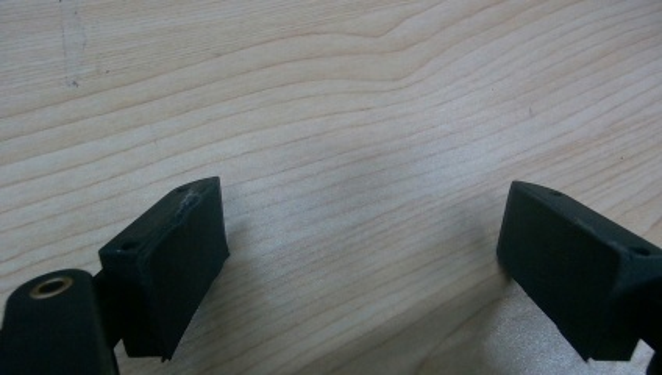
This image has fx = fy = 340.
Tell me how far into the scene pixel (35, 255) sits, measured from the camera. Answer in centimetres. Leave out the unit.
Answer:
10.1
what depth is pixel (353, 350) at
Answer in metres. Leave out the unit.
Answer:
0.089
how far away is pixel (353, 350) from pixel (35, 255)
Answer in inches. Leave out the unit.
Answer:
3.9
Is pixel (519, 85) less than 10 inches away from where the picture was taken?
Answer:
yes
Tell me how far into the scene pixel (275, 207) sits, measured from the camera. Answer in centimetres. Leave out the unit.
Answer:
10.8
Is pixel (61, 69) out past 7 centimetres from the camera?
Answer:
yes
